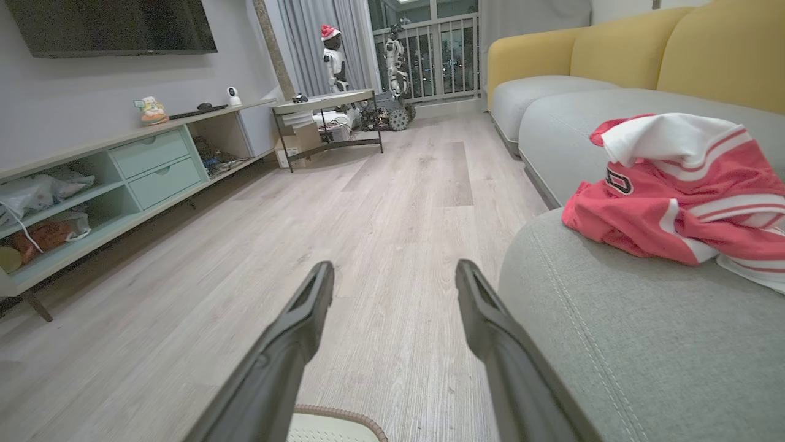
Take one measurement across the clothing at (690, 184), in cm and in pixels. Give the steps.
True size ≈ 14.7 cm
Endpoints: (671, 260), (708, 117)
Size in pixels = √((708 − 671)² + (260 − 117)²) = 148 px
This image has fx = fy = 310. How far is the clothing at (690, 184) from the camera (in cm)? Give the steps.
Depth = focal length × true size / size in pixels = 310 × 14.7 / 148 = 30.8 cm
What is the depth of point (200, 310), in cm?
99.3
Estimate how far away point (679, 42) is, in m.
1.276
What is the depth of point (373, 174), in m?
2.028
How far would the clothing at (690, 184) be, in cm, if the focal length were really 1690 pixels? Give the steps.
Depth = focal length × true size / size in pixels = 1690 × 14.7 / 148 = 167.9 cm
